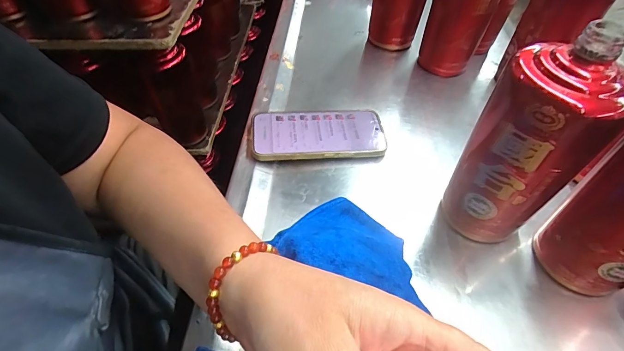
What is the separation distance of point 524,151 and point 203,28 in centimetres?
62.1

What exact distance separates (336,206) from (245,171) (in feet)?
0.373

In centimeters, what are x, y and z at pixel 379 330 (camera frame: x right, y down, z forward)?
(3.1, 7.1, 15.8)

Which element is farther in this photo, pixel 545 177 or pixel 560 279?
pixel 560 279

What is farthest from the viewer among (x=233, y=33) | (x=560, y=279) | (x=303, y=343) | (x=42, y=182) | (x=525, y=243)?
(x=233, y=33)

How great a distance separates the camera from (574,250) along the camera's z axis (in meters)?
0.283

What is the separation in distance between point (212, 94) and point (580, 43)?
1.927 ft

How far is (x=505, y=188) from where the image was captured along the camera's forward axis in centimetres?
27.3

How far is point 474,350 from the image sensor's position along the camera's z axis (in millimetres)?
163

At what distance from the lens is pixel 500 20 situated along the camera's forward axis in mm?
543

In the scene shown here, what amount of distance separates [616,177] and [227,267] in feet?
0.922

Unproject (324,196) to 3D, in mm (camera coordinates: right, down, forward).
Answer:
(14, 23, 375)

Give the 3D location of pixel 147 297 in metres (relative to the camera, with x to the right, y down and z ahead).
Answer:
(-0.167, 0.124, 0.351)

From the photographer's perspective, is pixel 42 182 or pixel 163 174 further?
pixel 163 174

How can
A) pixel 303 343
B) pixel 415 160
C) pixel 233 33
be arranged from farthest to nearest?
pixel 233 33 > pixel 415 160 > pixel 303 343

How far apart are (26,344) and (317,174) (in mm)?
276

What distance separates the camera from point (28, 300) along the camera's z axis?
186 millimetres

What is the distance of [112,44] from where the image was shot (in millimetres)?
462

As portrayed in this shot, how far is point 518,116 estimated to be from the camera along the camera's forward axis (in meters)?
0.240

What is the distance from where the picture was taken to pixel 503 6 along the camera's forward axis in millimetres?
519

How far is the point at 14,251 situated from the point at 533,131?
31.5 centimetres

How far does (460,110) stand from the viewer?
18.24 inches

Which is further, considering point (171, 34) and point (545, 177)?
point (171, 34)
